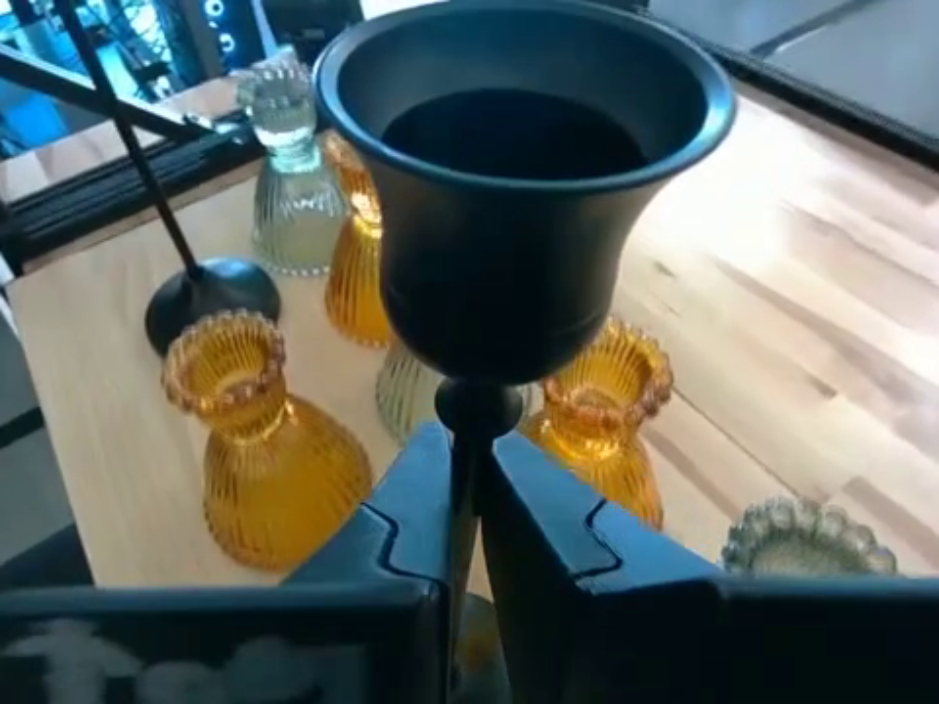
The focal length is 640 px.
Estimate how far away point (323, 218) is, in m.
0.334
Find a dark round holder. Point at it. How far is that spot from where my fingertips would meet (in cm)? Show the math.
Where the fingertips would meet: pixel (476, 457), depth ~ 10.9 cm
Dark round holder: pixel (229, 284), depth ~ 31.2 cm
Ahead = object depth - fingertip depth = 31.2 - 10.9 = 20.3 cm
Right of the fingertips ~ -10.1 cm
Down from the fingertips ~ -5.0 cm
Distance = sqrt(ahead**2 + right**2 + down**2) = sqrt(20.3**2 + (-10.1)**2 + (-5.0)**2) = 23.2 cm
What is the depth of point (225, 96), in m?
0.732
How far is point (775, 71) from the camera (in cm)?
66.5
